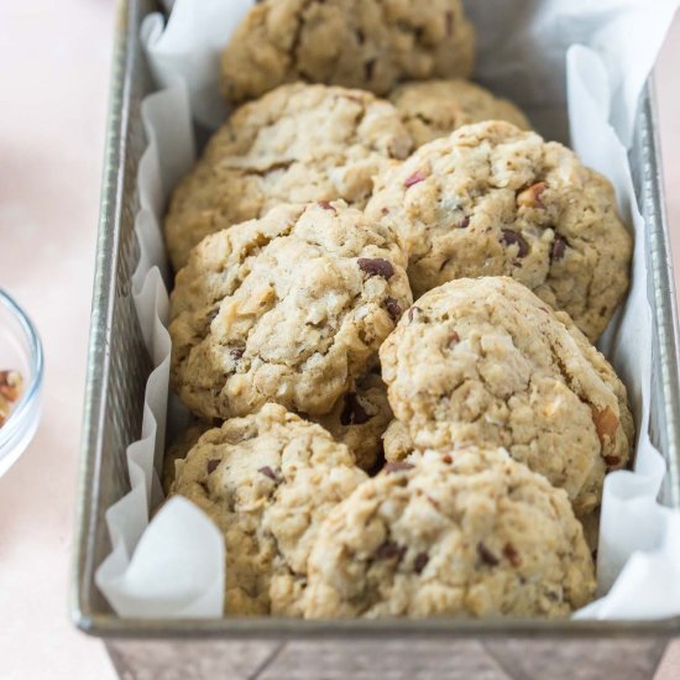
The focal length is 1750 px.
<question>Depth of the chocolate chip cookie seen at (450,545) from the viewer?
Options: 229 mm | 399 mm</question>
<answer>399 mm</answer>
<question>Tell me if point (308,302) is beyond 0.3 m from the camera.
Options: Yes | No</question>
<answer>Yes</answer>
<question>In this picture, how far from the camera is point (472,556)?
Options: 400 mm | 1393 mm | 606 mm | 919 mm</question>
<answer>400 mm</answer>
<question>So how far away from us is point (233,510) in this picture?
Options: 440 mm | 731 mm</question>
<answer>440 mm</answer>
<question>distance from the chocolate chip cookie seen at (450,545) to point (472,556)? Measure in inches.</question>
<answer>0.2 in.</answer>
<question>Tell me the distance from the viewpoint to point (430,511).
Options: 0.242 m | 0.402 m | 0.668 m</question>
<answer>0.402 m</answer>
